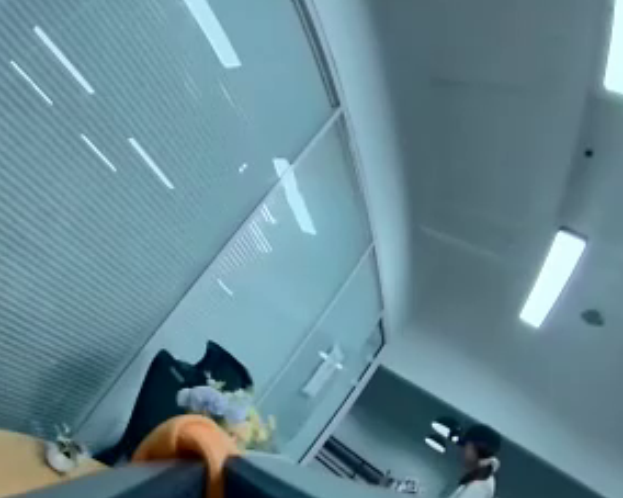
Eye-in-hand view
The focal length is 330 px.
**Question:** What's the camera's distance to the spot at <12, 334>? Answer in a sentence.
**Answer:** Measured from the camera, the spot at <12, 334> is 66.2 cm away.

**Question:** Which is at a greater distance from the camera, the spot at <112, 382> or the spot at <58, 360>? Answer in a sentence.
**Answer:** When the spot at <112, 382> and the spot at <58, 360> are compared by camera distance, the farther is the spot at <112, 382>.

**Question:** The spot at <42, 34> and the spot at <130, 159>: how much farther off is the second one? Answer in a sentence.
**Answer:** The depth of the spot at <130, 159> minus the depth of the spot at <42, 34> comes out to 30.1 cm.

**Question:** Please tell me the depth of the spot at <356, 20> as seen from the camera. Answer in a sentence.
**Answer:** The distance from the camera to the spot at <356, 20> is 154.2 cm.

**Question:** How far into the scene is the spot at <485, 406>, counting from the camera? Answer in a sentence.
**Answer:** The image puts the spot at <485, 406> at a depth of 345.6 cm.

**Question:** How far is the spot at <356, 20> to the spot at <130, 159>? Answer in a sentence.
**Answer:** The distance of the spot at <356, 20> from the spot at <130, 159> is about 133.6 cm.

